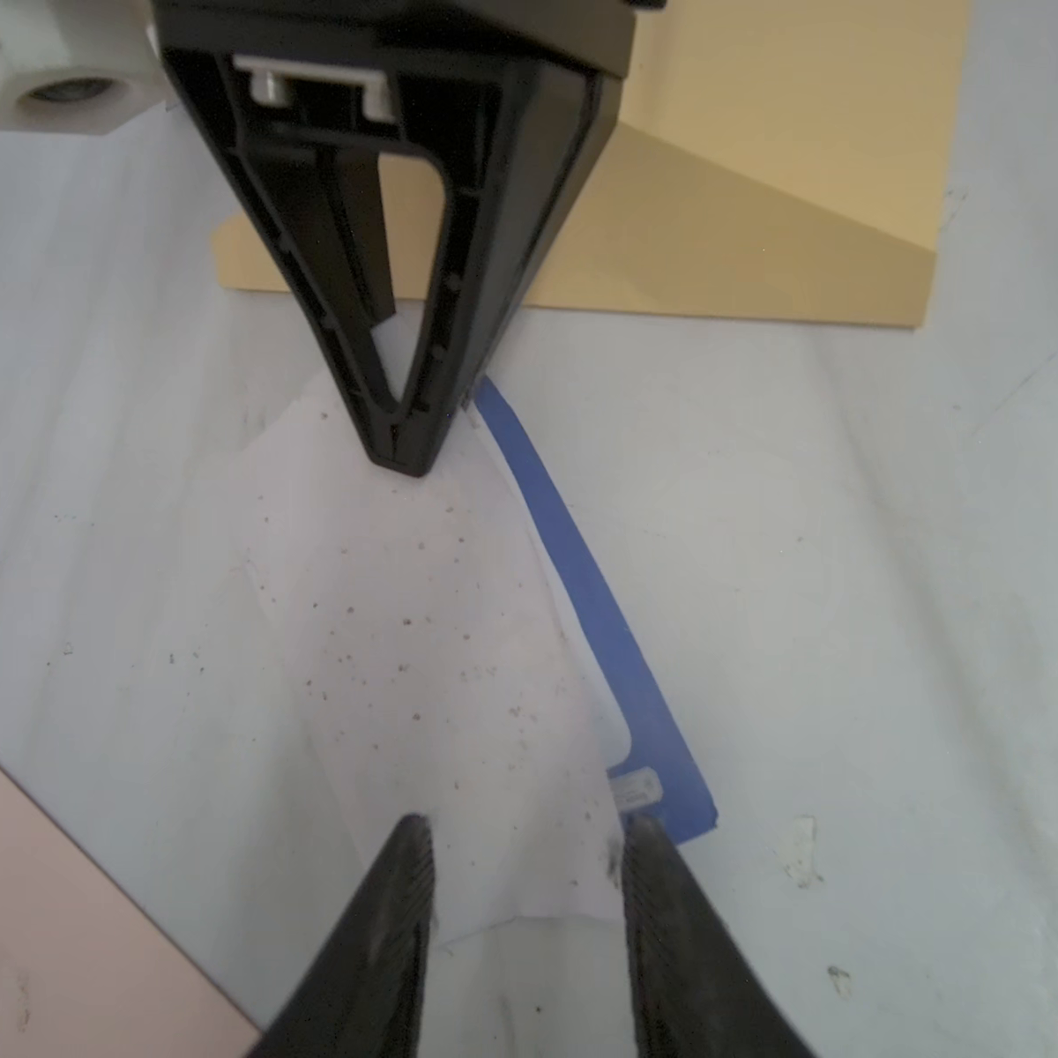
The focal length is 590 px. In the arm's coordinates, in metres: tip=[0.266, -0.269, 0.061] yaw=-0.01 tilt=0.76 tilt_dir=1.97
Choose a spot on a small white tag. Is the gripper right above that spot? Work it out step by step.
Small white tag: at (634, 787)
Going straight down, the gripper lands at: (608, 786)
Offset right in the image ≈ 0.006 m
Offset up in the image ≈ 0.000 m
Image right, in the arm's axes = (cos(yaw), sin(yaw)) = (cos(-0.01), sin(-0.01)) = (1.000, -0.010)
Image up, in the arm's axes = (-sin(yaw), cos(yaw)) = (0.010, 1.000)
Move = offset right × image right + offset up × image up = 0.006 × (1.000, -0.010) + 0.000 × (0.010, 1.000) = (0.006, 0.000) m
Goal = tip + move = (0.266, -0.269) + (0.006, 0.000) = (0.272, -0.269) m
Length of the move = √(0.006² + 0.000²) = 0.006 m
Lined up (within 0.02 m)? 0.006 < 0.02, so yes
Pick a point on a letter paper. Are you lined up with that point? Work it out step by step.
Letter paper: at (426, 622)
Going straight down, the gripper lands at: (608, 786)
Offset right in the image ≈ -0.050 m
Offset up in the image ≈ 0.037 m
Image right, in the arm's axes = (cos(yaw), sin(yaw)) = (cos(-0.01), sin(-0.01)) = (1.000, -0.010)
Image up, in the arm's axes = (-sin(yaw), cos(yaw)) = (0.010, 1.000)
Move = offset right × image right + offset up × image up = -0.050 × (1.000, -0.010) + 0.037 × (0.010, 1.000) = (-0.050, 0.037) m
Goal = tip + move = (0.266, -0.269) + (-0.050, 0.037) = (0.216, -0.232) m
Length of the move = √((-0.050)² + 0.037²) = 0.062 m
Lined up (within 0.02 m)? 0.062 ≥ 0.02, so no
